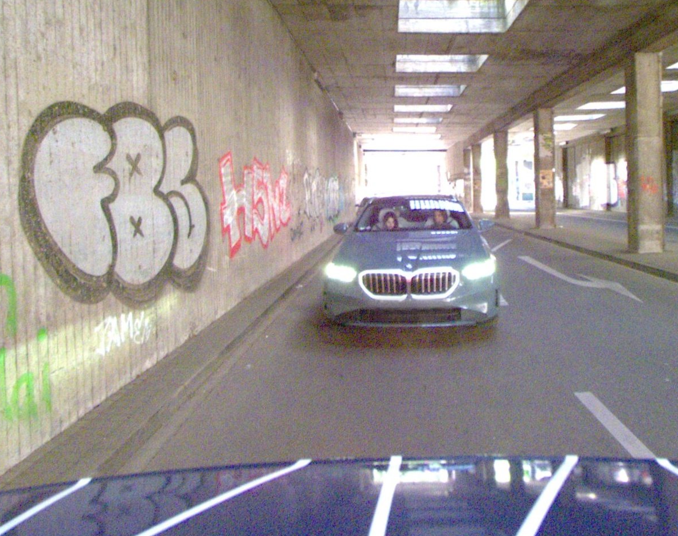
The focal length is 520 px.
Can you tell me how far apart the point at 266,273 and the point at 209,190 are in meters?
2.88

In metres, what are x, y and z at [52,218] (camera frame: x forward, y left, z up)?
(3.47, 1.77, 0.33)

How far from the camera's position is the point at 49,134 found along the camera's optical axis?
3403 millimetres

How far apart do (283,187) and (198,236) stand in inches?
182

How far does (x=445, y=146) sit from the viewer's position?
132ft

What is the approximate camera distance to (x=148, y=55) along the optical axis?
459cm

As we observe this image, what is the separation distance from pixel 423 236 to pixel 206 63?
12.1 ft

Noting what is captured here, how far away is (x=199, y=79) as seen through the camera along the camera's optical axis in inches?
229

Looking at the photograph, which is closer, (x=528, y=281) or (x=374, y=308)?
(x=374, y=308)

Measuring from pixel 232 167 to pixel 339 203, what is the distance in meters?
13.8

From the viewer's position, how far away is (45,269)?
3.43 meters

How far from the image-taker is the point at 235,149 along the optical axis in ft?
23.3

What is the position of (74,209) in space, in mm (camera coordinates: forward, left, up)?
(3696, 1753, 413)

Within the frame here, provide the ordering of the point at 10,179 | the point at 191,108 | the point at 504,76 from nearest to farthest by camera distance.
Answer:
the point at 10,179, the point at 191,108, the point at 504,76

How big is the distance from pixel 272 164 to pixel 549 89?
10151 mm

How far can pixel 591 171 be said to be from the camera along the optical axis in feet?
107

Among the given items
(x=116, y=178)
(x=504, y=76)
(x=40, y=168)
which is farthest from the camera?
(x=504, y=76)

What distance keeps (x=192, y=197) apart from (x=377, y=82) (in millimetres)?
10948

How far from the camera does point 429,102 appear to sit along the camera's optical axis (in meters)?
18.3

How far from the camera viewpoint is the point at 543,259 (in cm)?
1148

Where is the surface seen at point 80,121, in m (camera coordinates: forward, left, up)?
(3.67, 1.75, 1.01)

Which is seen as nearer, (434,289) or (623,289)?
(434,289)

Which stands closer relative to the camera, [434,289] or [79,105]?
[79,105]
